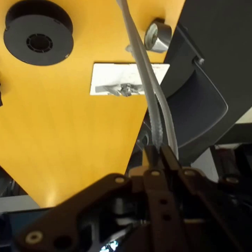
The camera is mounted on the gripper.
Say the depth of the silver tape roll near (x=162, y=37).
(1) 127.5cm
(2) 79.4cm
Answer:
2
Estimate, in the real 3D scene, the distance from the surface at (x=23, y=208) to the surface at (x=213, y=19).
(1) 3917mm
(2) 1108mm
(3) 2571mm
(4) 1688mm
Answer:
1
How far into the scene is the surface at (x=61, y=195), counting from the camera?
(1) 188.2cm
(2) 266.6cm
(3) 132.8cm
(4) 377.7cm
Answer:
2
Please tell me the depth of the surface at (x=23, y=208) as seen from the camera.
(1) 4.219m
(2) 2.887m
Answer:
1
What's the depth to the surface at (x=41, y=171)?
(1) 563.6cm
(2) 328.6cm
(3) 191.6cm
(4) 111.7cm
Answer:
3
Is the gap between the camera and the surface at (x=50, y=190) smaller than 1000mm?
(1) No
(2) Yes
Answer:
1
